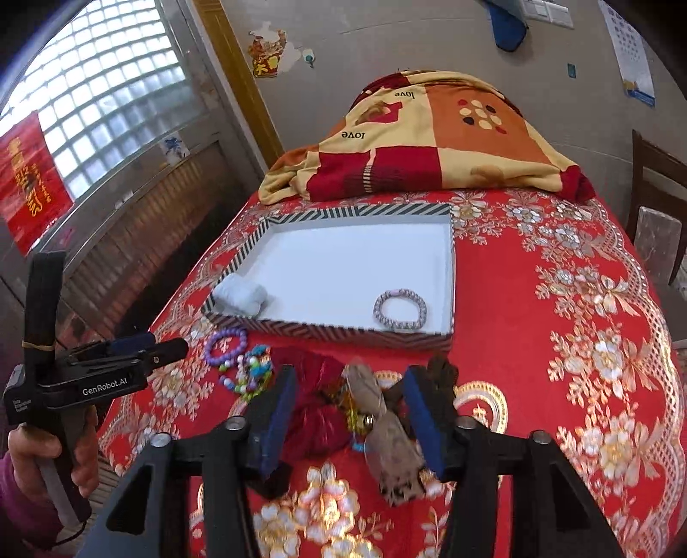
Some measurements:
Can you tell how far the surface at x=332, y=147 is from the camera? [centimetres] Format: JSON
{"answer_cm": 52}
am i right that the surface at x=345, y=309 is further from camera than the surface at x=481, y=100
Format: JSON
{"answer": false}
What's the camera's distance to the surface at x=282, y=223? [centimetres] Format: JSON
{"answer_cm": 46}
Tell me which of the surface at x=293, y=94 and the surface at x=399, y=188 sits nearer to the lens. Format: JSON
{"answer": "surface at x=399, y=188"}
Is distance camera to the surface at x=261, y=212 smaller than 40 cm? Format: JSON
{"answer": false}
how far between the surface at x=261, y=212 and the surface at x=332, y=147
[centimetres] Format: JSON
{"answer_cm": 23}
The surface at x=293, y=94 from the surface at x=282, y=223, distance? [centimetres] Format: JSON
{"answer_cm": 59}
